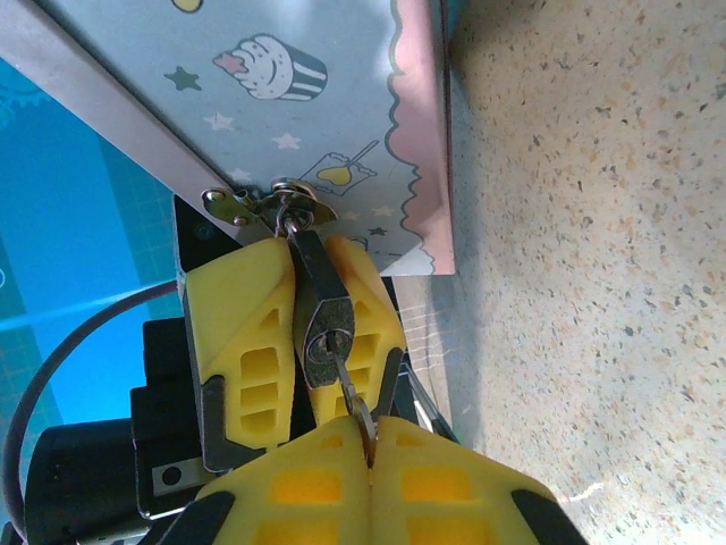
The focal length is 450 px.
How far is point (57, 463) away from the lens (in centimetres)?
19.4

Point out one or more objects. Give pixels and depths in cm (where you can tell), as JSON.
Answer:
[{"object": "hasp", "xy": [268, 206]}, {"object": "padlock", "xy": [323, 305], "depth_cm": 10.5}, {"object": "key", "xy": [354, 399]}]

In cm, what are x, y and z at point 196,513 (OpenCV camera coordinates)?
(-2.2, 3.2, 5.9)

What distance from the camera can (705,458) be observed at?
117mm

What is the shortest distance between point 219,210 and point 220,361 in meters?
0.05

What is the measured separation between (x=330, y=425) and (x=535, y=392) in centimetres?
16.8

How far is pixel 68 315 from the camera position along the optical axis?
72.4 centimetres

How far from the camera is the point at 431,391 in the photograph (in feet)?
1.90

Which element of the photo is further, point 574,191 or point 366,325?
point 574,191

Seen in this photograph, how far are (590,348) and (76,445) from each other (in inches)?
8.80

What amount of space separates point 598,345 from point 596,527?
9.3 cm

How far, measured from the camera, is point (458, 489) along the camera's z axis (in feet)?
0.23

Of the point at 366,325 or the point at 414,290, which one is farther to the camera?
the point at 414,290

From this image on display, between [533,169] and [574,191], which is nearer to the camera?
[574,191]

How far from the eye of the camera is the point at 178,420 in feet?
0.51

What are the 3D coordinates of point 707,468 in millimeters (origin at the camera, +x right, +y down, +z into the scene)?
(91, 51, 117)

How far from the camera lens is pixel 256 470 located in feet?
0.23

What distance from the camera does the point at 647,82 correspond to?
10.6 cm
